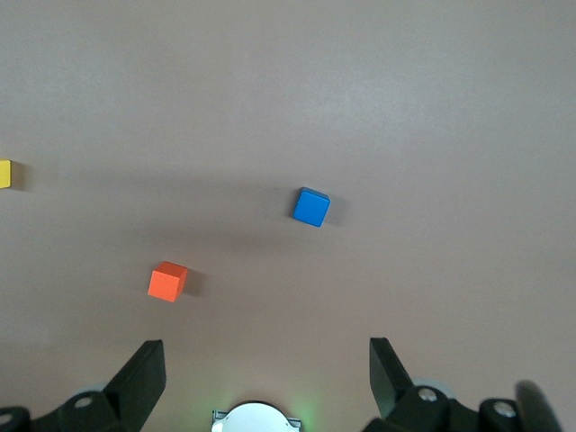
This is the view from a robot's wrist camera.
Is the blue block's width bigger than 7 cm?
Nope.
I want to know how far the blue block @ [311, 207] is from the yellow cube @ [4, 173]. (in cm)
Somewhere around 55 cm.
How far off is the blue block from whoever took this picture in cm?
That's 58 cm.
